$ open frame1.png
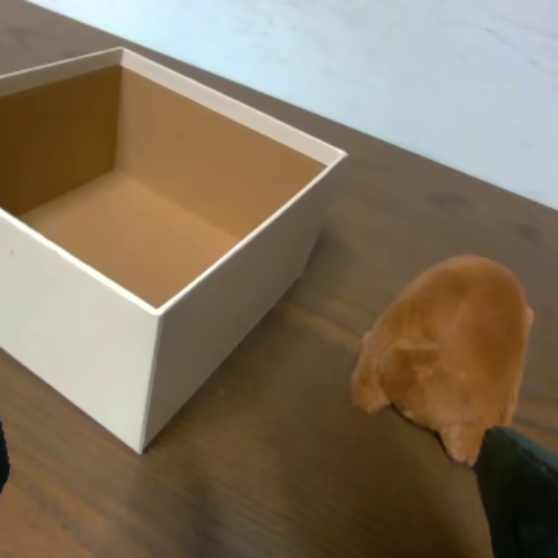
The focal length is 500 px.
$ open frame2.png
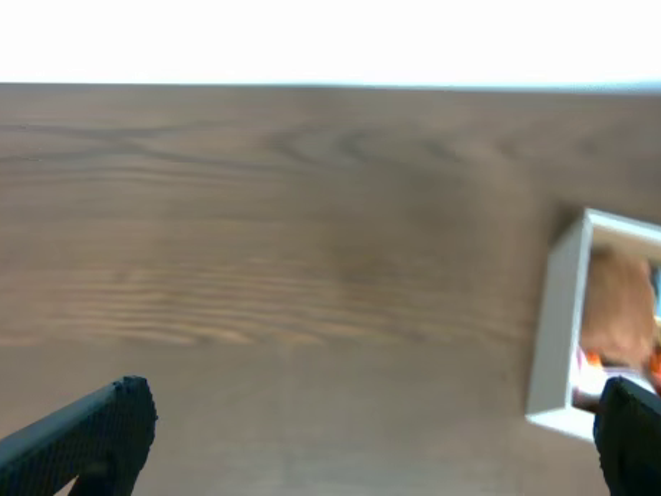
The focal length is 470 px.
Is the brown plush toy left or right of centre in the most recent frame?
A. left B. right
B. right
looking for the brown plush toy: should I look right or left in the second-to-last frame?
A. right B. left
A. right
